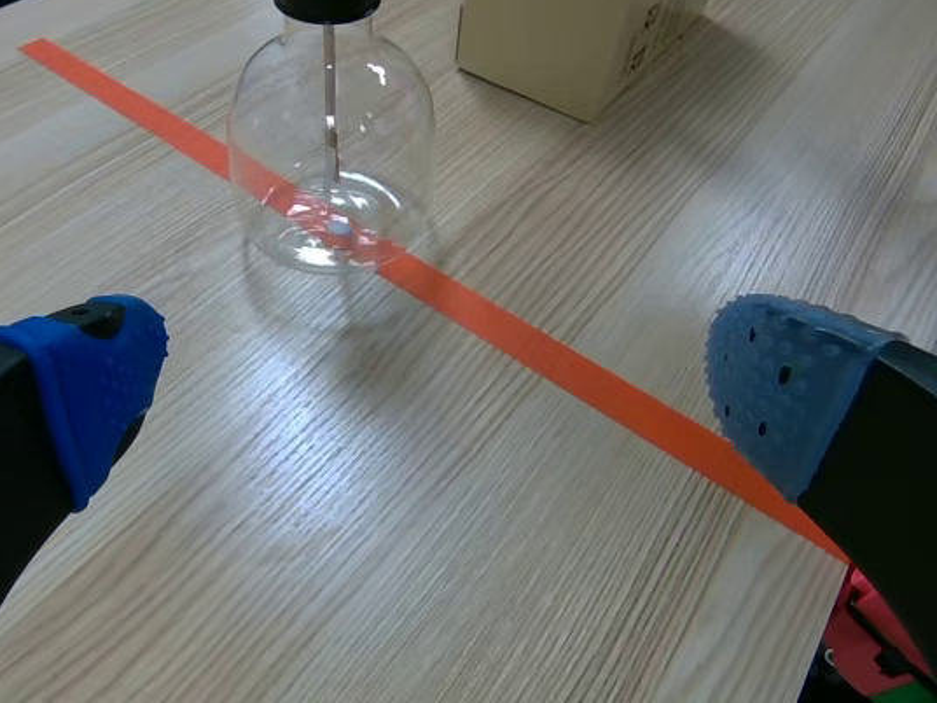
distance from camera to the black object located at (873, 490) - 80 millimetres.
